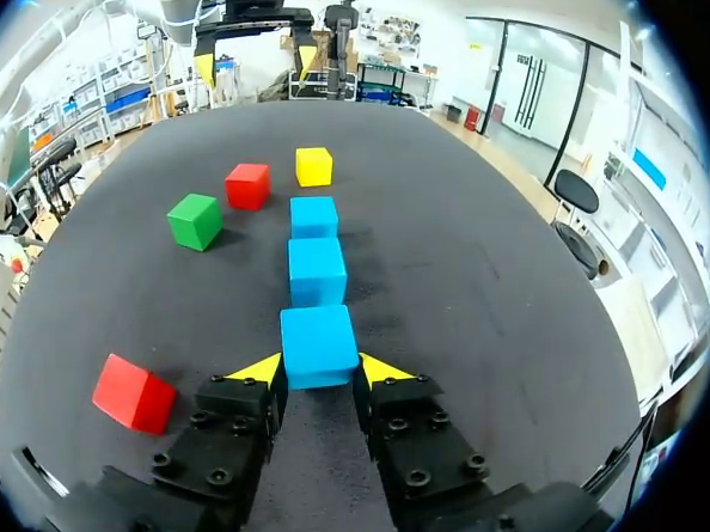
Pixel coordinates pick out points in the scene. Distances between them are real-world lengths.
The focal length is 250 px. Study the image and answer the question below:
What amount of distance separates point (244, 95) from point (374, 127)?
365.8 cm

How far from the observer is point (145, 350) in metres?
0.105

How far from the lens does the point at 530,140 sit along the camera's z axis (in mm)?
2848

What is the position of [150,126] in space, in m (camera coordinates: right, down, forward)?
(-3.135, -2.233, 2.506)

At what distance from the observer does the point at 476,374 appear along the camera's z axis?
0.130 metres

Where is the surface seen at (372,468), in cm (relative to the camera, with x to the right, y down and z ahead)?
(1.1, 9.5, 9.1)

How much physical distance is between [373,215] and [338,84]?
239.8 cm

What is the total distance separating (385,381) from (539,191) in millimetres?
3423

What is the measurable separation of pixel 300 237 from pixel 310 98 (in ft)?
11.362

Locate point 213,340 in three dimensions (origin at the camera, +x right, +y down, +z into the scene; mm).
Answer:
(-79, 42, 122)

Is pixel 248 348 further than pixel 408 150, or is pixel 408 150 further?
pixel 408 150

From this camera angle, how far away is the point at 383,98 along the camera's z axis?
3288mm

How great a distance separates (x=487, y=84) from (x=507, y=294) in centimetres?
484.0

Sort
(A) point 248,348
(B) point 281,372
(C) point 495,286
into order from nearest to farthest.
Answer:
(B) point 281,372 → (A) point 248,348 → (C) point 495,286

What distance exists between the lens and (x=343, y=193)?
23.4cm

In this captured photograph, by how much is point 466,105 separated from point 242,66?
12.683 ft

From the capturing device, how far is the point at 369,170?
0.274 meters

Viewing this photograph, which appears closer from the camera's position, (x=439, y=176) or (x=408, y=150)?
(x=439, y=176)

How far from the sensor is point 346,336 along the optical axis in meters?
0.097

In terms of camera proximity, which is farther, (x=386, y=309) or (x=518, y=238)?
(x=518, y=238)

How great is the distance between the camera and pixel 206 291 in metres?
0.142

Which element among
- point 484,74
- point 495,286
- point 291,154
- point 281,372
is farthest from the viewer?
point 484,74

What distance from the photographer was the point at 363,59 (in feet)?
9.736
